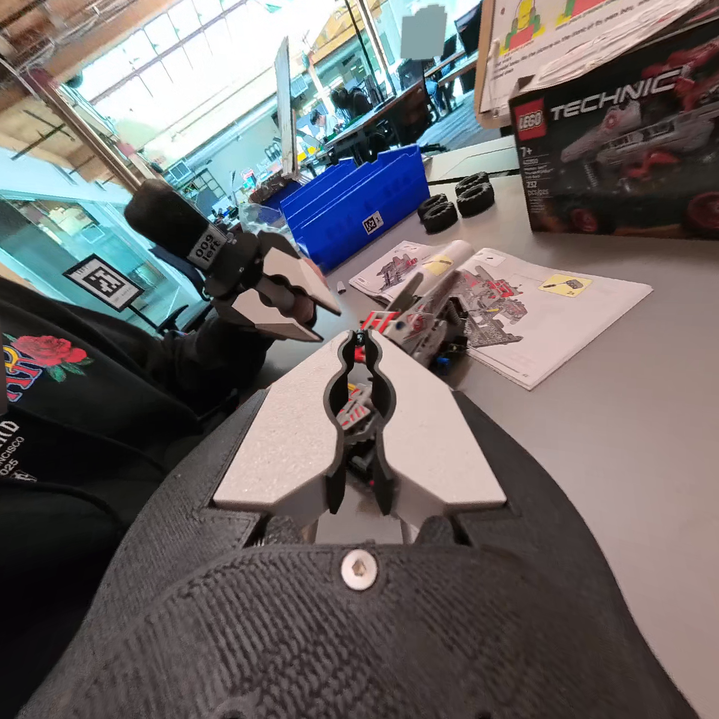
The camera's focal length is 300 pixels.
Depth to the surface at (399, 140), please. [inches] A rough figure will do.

132 in

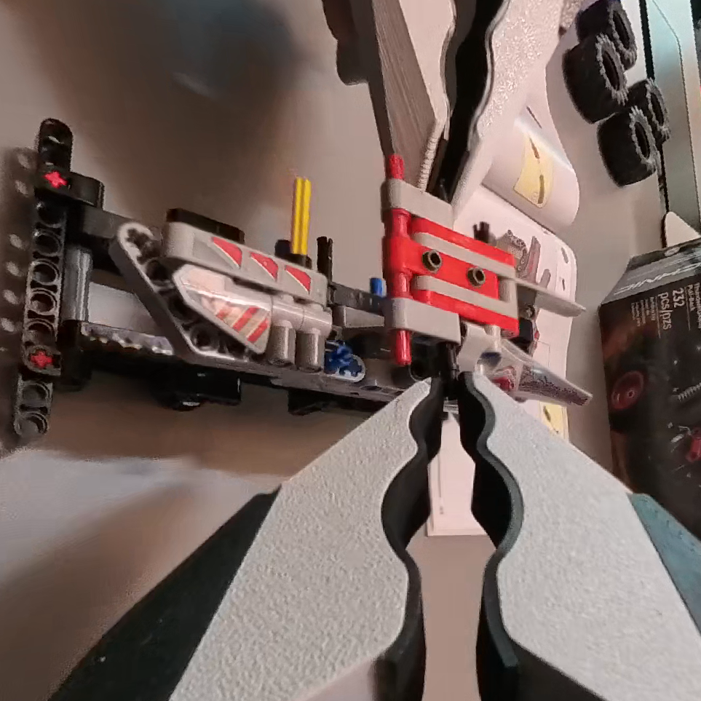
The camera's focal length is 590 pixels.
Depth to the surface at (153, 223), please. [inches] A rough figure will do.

8 in

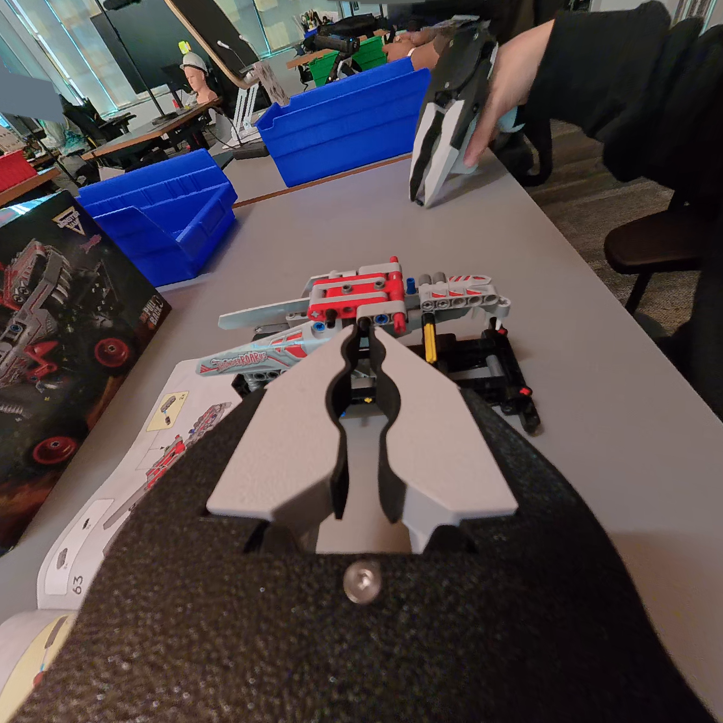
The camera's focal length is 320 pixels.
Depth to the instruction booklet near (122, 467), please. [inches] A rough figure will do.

9 in

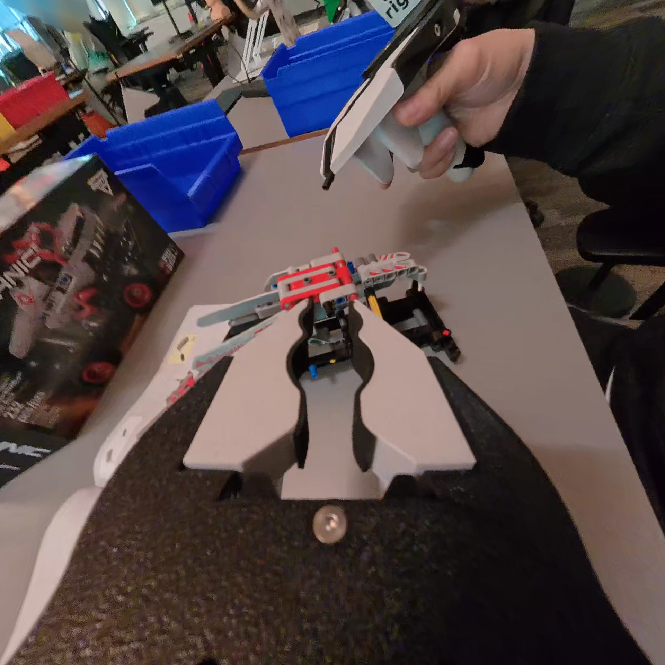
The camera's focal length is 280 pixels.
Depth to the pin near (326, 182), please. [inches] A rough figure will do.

7 in

